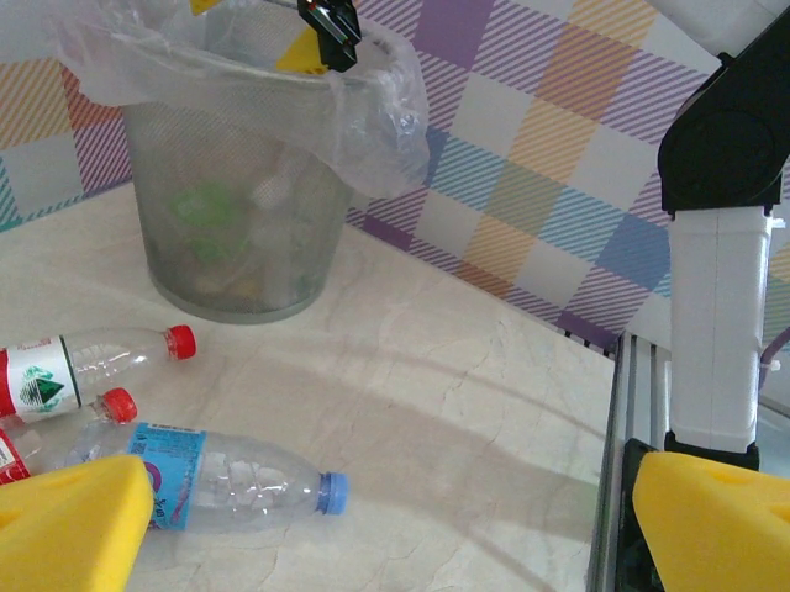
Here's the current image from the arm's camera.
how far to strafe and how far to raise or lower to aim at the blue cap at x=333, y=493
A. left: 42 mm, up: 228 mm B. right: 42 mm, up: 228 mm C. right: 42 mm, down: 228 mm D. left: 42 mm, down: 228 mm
D.
